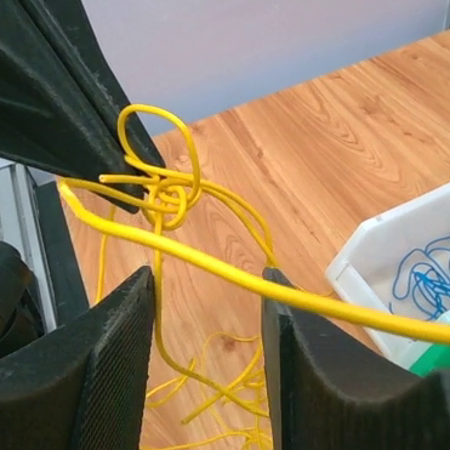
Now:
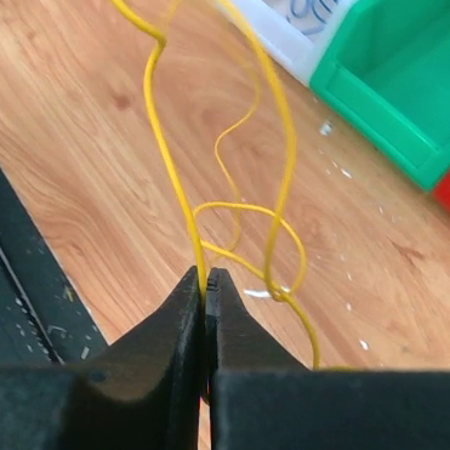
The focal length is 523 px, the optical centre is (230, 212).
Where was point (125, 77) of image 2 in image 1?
[236, 321]
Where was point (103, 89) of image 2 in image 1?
[215, 329]
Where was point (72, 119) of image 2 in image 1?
[181, 349]
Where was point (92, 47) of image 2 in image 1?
[211, 284]
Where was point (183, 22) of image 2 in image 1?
[294, 279]
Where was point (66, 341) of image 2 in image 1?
out of view
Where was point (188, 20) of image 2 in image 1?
[299, 278]
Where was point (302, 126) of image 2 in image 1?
hidden
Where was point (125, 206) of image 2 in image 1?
out of view
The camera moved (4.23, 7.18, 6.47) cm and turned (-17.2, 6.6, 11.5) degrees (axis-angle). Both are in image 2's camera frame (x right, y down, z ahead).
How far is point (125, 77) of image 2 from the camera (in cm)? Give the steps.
Match in image 1: (236, 321)
Lens distortion: small
With the camera's turn undone = (236, 321) rotated by (17.2, -6.6, -11.5) degrees = (182, 166)
Disparity in y = 166 − 77 = 89 px
Pixels from centre = 166 − 212 = -46 px
Depth = (focal length × move down − pixels from centre × move ahead) ÷ disparity = (523 × 7.18 − (-46) × 6.47) ÷ 89 = (3755.14 − (-297.62)) ÷ 89 = 4052.76 ÷ 89 = 45.5 cm
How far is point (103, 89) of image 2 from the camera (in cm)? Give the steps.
Match in image 1: (215, 329)
Lens distortion: small
With the camera's turn undone = (215, 329) rotated by (17.2, -6.6, -11.5) degrees = (163, 178)
Disparity in y = 178 − 89 = 89 px
Pixels from centre = 178 − 212 = -34 px
Depth = (focal length × move down − pixels from centre × move ahead) ÷ disparity = (523 × 7.18 − (-34) × 6.47) ÷ 89 = (3755.14 − (-219.98)) ÷ 89 = 3975.12 ÷ 89 = 44.7 cm
